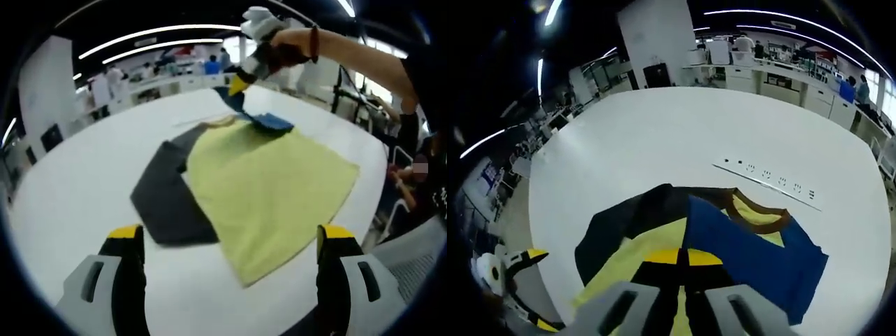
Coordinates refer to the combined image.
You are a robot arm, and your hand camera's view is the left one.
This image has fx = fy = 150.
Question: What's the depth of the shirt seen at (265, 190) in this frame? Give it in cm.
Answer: 24.2 cm.

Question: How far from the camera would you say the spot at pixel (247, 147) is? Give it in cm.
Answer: 34.4 cm.

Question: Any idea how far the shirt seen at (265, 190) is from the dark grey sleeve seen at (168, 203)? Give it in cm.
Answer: 16.2 cm.

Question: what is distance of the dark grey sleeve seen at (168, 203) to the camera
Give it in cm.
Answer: 21.8 cm.

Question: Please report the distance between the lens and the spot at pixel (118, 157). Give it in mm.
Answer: 338 mm.

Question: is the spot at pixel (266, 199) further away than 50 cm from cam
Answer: No.

